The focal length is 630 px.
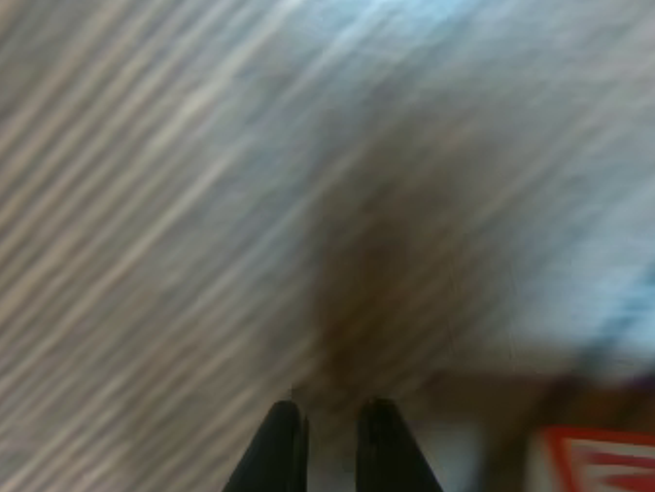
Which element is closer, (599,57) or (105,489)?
(599,57)

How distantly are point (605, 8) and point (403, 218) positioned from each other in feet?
0.135

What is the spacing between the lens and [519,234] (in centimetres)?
9.5

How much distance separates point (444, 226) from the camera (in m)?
0.096

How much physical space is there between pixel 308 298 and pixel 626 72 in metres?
0.058

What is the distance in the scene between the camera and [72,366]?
0.366 ft

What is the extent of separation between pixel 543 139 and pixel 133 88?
2.50 inches

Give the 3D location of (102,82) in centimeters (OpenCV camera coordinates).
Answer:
(-3.6, -2.6, 9.9)

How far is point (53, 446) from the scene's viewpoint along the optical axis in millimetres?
116

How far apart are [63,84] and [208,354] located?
0.050m

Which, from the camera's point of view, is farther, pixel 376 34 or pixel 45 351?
pixel 45 351

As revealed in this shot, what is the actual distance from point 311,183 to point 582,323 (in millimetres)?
46

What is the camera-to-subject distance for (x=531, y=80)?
9.0 centimetres

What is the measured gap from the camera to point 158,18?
0.314 ft

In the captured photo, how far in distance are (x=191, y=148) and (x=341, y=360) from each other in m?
0.042

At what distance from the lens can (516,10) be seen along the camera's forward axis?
3.46 inches

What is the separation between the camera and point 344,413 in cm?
10.6

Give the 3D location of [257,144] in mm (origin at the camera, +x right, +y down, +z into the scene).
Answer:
(-11, -16, 98)

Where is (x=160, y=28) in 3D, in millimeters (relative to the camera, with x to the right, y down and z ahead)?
(-26, -34, 96)

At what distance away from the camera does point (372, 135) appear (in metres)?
0.095

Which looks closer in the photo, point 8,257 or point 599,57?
point 599,57
